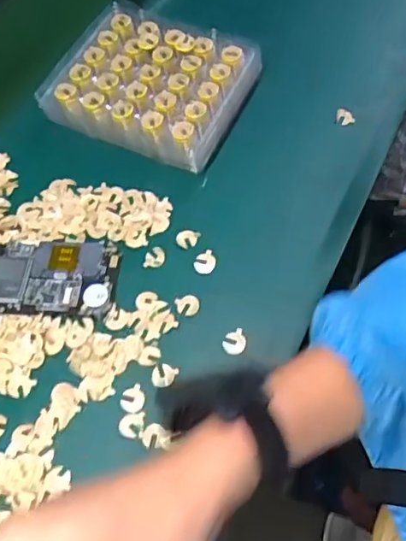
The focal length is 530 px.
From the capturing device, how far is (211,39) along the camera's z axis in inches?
20.15

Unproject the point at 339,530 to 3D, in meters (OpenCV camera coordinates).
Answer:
(0.247, 0.458, 0.940)

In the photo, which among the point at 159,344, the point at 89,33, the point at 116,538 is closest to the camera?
the point at 116,538

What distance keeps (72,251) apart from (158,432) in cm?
17.3

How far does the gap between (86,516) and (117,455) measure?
0.428 ft

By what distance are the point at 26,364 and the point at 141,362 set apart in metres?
0.090

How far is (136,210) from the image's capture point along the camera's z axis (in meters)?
0.486

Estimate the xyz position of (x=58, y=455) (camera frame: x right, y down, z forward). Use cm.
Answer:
(-10.3, 13.3, 40.8)

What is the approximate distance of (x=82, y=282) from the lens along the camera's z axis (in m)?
0.460

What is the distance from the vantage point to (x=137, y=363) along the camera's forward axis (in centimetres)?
42.7

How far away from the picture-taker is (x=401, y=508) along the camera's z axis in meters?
0.488

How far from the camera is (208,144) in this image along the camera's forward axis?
487 mm

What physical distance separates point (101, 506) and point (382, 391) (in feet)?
0.557

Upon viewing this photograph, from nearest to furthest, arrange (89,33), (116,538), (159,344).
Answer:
(116,538) → (159,344) → (89,33)

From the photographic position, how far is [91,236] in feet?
1.577

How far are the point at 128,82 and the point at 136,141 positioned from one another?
58mm

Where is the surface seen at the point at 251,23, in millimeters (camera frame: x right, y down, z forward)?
(62, -304, 636)

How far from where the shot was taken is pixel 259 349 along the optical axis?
42.0 centimetres

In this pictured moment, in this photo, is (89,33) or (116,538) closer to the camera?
(116,538)

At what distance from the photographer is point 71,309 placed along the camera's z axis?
0.451 m

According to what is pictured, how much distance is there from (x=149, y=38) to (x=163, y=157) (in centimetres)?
12.8
